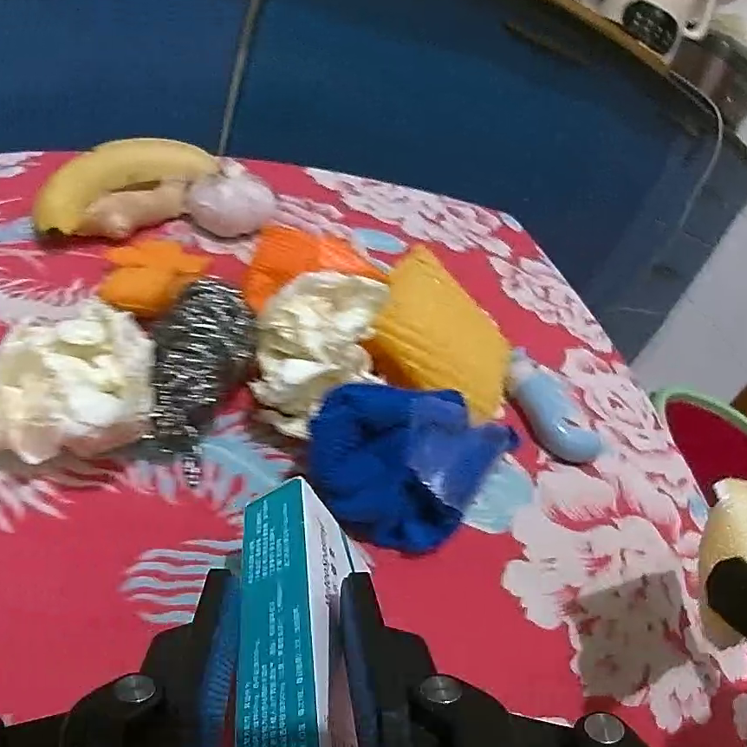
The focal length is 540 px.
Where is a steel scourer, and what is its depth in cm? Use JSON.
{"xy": [203, 350], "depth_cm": 19.7}
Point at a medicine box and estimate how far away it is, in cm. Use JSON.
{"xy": [287, 653], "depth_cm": 9.5}
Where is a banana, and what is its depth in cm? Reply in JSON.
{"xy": [120, 181], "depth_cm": 30.1}
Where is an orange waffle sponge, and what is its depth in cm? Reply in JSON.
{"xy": [441, 341], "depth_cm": 23.2}
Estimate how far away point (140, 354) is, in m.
0.179
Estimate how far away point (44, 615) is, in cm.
15.3
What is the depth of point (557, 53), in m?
0.497
